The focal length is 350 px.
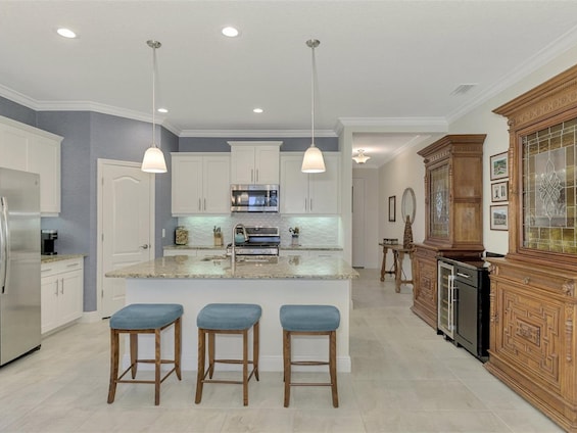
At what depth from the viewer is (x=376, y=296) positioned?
619 cm

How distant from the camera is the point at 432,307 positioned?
449cm

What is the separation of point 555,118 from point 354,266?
7.55 m

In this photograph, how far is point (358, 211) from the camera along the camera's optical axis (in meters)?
9.79

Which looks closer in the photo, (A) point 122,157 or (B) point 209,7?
(B) point 209,7

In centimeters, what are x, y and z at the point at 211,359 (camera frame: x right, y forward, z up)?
(-65, 293, -122)

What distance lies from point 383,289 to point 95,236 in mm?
5109

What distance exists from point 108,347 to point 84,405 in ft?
3.90

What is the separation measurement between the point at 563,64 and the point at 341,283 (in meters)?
2.67

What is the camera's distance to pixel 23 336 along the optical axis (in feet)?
11.0

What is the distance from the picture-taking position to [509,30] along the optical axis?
2.75m

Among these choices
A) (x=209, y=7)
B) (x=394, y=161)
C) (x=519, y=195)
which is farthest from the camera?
(x=394, y=161)

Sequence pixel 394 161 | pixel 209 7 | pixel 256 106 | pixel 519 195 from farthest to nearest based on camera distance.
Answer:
1. pixel 394 161
2. pixel 256 106
3. pixel 519 195
4. pixel 209 7

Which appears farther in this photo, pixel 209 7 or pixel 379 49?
pixel 379 49

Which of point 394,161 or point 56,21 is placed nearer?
point 56,21

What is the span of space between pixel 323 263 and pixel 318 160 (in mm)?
986

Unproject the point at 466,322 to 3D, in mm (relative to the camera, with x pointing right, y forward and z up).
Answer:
(1854, 3615, -1103)

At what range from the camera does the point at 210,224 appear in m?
6.04

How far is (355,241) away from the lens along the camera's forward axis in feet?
32.0

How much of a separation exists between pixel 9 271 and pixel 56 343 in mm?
1140

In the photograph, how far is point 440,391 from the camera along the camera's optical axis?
2.82 meters

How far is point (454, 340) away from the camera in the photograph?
3.82 m

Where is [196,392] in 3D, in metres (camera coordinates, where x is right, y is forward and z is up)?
(-0.70, 2.61, -1.34)
